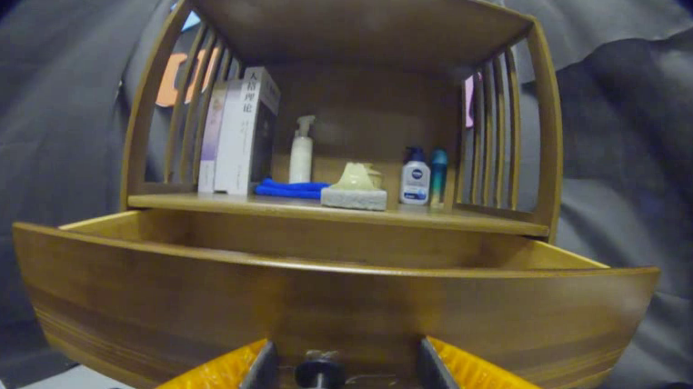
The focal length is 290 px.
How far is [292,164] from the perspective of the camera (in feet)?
2.00

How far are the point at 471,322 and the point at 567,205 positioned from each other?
948 mm

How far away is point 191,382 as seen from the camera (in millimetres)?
81

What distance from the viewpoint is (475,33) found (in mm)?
419

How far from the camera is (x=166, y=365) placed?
132 millimetres

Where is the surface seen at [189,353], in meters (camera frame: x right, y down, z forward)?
(-0.097, 0.106, 0.132)

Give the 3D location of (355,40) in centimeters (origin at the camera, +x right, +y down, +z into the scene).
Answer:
(1.6, -37.4, 53.2)

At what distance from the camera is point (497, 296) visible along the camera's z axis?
0.13 metres

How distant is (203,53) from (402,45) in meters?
0.41

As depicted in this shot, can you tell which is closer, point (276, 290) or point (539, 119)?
point (276, 290)

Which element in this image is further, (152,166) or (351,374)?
(152,166)

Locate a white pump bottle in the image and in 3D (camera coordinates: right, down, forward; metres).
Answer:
[301,150], at (-0.094, -0.108, 0.609)

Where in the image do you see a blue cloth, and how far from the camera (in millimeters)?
[290, 189], 503 millimeters

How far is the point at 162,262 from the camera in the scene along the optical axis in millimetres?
131

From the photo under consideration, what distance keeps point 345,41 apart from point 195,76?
312 mm

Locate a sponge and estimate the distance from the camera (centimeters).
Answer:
[354,197], 31.3 centimeters

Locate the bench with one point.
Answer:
(490, 218)

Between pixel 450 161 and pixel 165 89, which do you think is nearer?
pixel 450 161

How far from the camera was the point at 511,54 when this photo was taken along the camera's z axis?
16.24 inches

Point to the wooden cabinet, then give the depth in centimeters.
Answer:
(345,16), 44.1 centimeters

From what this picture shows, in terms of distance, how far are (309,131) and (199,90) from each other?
0.904 feet

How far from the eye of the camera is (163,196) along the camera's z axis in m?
0.35
